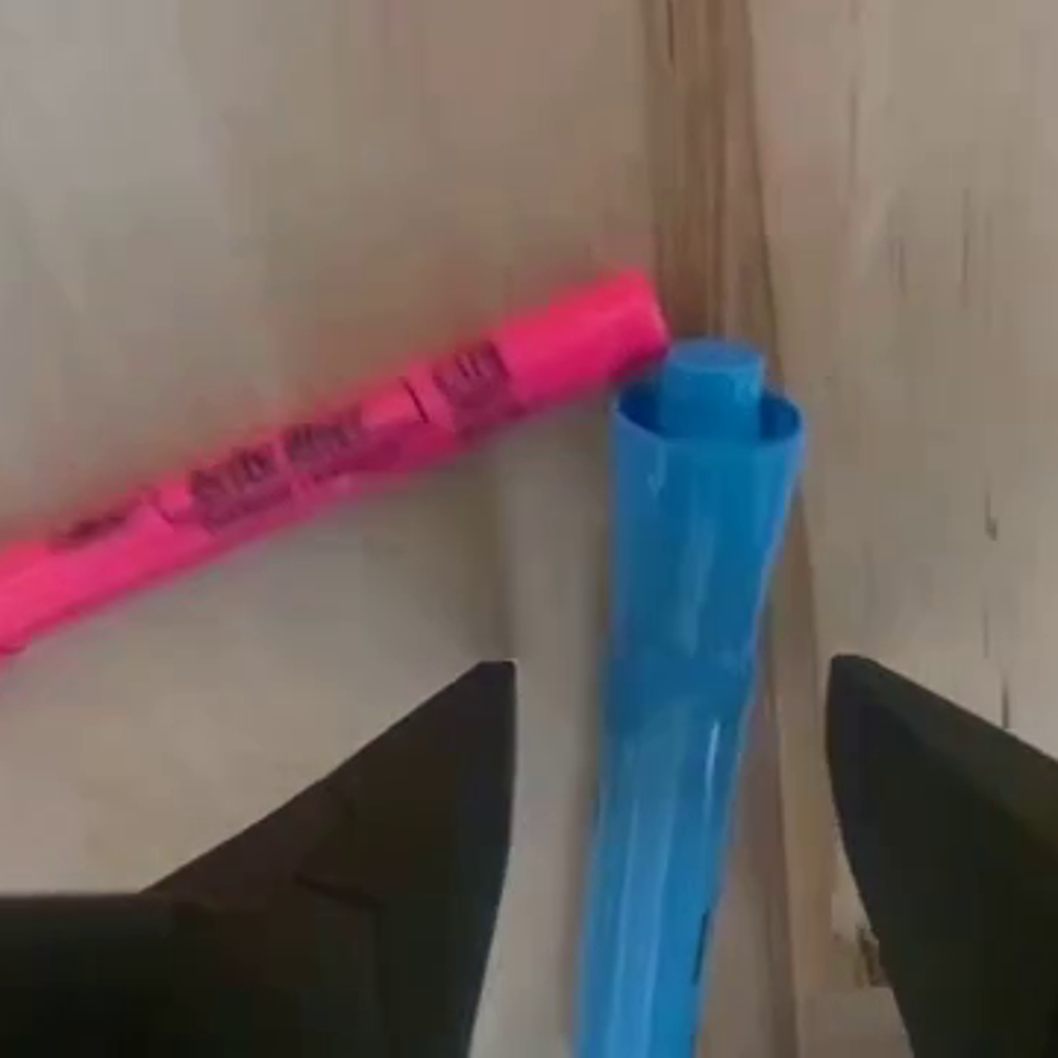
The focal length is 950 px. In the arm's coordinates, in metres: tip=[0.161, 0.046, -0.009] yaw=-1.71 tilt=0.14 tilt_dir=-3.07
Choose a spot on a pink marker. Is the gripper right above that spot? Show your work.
Pink marker: at (186, 530)
Where the gripper would land: (680, 697)
Offset right in the picture ≈ -0.051 m
Offset up in the picture ≈ 0.024 m
Picture right, in the arm's axes = (cos(yaw), sin(yaw)) = (cos(-1.71), sin(-1.71)) = (-0.139, -0.990)
Picture up, in the arm's axes = (-sin(yaw), cos(yaw)) = (0.990, -0.139)
Move = offset right × picture right + offset up × picture up = -0.051 × (-0.139, -0.990) + 0.024 × (0.990, -0.139) = (0.031, 0.047) m
Goal = tip + move = (0.161, 0.046) + (0.031, 0.047) = (0.192, 0.093) m
Distance to move = √(0.031² + 0.047²) = 0.056 m
Lined up (within 0.02 m)? 0.056 ≥ 0.02, so no
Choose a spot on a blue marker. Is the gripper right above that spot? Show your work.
Blue marker: at (683, 648)
Where the gripper would land: (680, 697)
Offset right in the picture ≈ -0.001 m
Offset up in the picture ≈ 0.014 m
Picture right, in the arm's axes = (cos(yaw), sin(yaw)) = (cos(-1.71), sin(-1.71)) = (-0.139, -0.990)
Picture up, in the arm's axes = (-sin(yaw), cos(yaw)) = (0.990, -0.139)
Move = offset right × picture right + offset up × picture up = -0.001 × (-0.139, -0.990) + 0.014 × (0.990, -0.139) = (0.014, -0.001) m
Goal = tip + move = (0.161, 0.046) + (0.014, -0.001) = (0.175, 0.045) m
Distance to move = √(0.014² + (-0.001)²) = 0.014 m
Lined up (within 0.02 m)? 0.014 < 0.02, so yes
